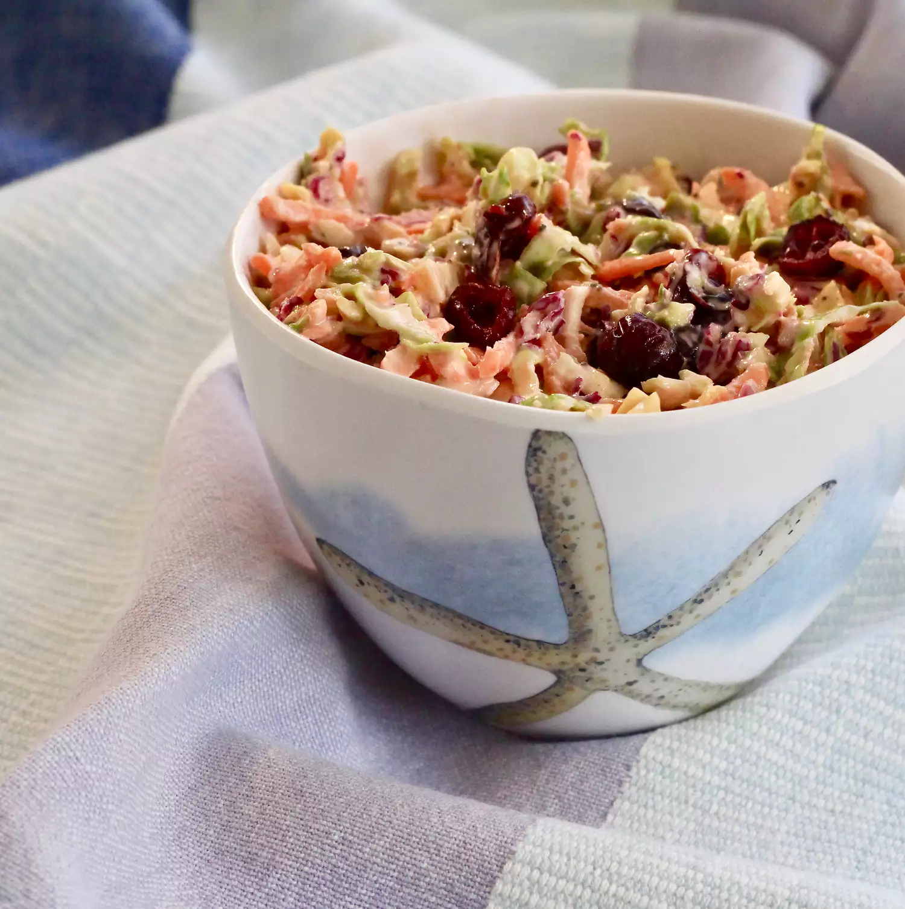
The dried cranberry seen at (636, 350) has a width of 0.5 inches.
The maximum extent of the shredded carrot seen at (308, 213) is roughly 0.8 inches.
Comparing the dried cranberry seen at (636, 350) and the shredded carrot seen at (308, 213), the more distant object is the shredded carrot.
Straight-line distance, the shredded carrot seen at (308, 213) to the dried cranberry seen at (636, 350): 3.1 inches.
